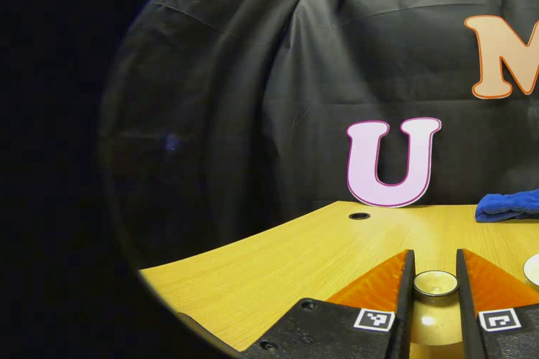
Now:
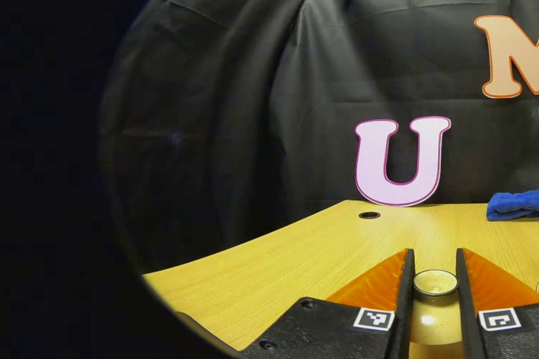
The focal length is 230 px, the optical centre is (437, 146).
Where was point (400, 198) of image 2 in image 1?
[391, 199]
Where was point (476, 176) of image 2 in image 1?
[468, 176]
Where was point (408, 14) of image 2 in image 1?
[400, 15]
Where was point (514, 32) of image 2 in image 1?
[505, 32]
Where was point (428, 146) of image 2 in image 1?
[418, 147]
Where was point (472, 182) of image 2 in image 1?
[465, 183]
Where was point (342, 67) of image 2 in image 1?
[334, 69]
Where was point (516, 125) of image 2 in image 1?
[507, 126]
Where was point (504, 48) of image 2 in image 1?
[494, 48]
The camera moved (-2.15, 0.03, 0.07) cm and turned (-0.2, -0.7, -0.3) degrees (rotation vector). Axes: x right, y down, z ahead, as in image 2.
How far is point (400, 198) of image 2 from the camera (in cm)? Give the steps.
Match in image 1: (391, 199)
Lens distortion: too large to triangulate
Depth by eye ~ 68.8 cm
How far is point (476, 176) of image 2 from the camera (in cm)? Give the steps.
Match in image 1: (468, 176)
Lens distortion: small
With the camera's turn undone = (468, 176) rotated by (0.2, 0.7, 0.3) degrees = (471, 175)
Disparity in x = 471 - 476 = -5 px, too small to triangulate
Depth by eye ~ 73.8 cm
